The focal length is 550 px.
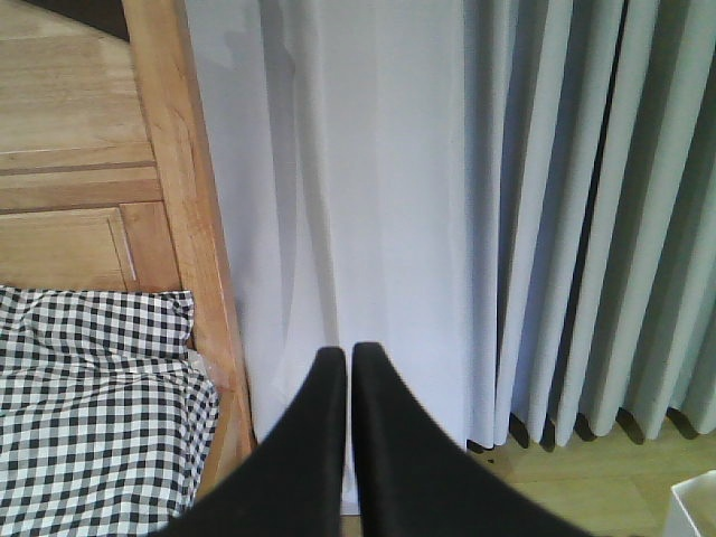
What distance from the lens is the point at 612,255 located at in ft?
3.756

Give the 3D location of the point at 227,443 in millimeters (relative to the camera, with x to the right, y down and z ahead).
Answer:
(-182, 306, 858)

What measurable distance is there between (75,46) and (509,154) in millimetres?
708

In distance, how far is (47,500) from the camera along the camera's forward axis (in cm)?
60.8

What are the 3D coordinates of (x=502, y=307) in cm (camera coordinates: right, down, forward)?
(31.9, 12.6, 113.0)

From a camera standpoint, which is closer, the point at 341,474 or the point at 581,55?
the point at 341,474

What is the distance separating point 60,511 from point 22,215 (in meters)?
0.417

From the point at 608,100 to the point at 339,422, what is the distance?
39.80 inches

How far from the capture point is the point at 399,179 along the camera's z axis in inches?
35.53

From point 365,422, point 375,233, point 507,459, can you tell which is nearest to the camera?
point 365,422

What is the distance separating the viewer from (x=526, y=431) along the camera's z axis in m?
1.337

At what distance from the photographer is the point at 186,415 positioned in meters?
0.725

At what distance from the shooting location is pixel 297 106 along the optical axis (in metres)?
0.857

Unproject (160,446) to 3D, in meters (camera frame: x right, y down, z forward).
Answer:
(-0.219, 0.238, 0.659)

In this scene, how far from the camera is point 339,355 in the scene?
0.114 metres

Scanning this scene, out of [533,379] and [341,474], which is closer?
[341,474]

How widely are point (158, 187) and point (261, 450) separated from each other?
2.496 feet

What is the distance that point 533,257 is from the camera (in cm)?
107.5

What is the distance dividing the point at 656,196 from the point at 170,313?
88.3 centimetres

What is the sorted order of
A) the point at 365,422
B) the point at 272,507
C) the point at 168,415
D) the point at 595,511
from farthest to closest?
the point at 595,511 → the point at 168,415 → the point at 365,422 → the point at 272,507

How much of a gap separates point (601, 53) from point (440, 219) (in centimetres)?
37.4

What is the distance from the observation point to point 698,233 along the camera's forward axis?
1.066 meters
